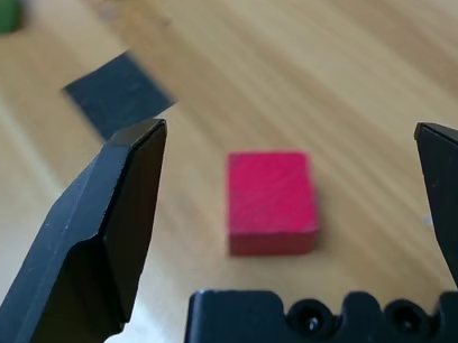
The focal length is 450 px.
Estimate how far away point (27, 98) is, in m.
0.267
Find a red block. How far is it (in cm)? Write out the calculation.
Position in the image: (272, 201)
Opposite edges: (273, 151), (273, 255)
Size in the image = 255 − 151 = 104 px
Physical size ≈ 4.9 cm
Depth = focal length × physical size ÷ size in the image = 450 × 4.9 ÷ 104 = 21.2 cm
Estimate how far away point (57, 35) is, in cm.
29.6
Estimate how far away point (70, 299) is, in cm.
7.4
